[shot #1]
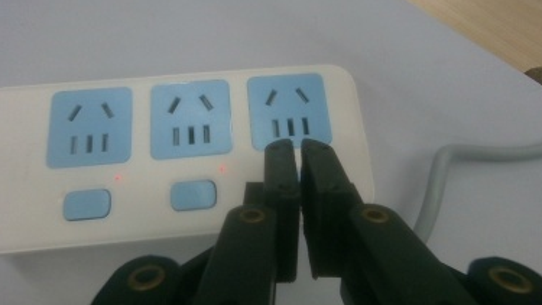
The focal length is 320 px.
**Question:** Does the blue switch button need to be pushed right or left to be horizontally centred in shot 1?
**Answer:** Right

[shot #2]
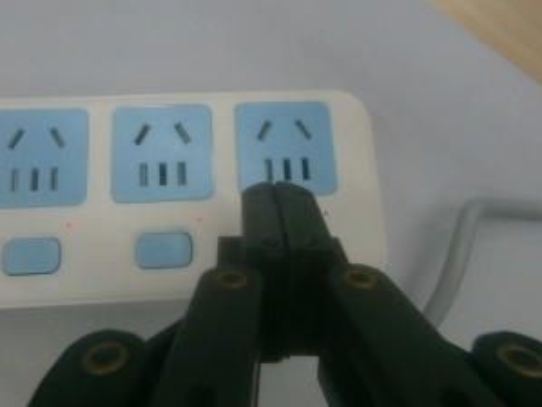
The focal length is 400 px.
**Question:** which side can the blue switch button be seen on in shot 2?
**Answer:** Left

